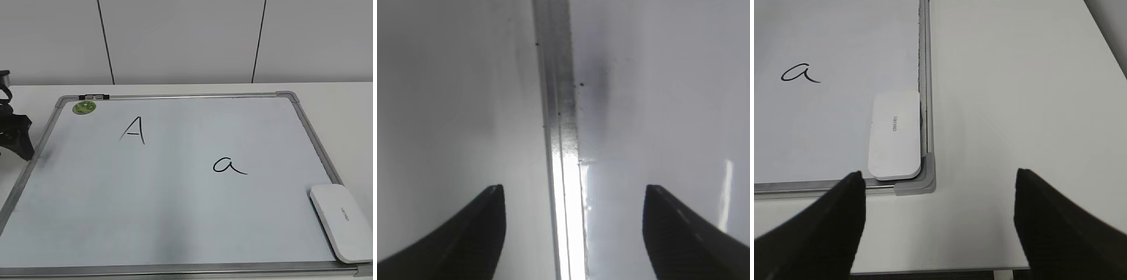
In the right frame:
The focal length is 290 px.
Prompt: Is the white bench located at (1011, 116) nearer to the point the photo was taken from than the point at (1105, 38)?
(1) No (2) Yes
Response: (2)

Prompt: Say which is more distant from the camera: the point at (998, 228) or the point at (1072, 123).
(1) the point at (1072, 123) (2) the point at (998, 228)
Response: (1)

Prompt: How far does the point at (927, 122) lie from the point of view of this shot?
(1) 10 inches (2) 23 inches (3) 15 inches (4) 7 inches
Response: (3)

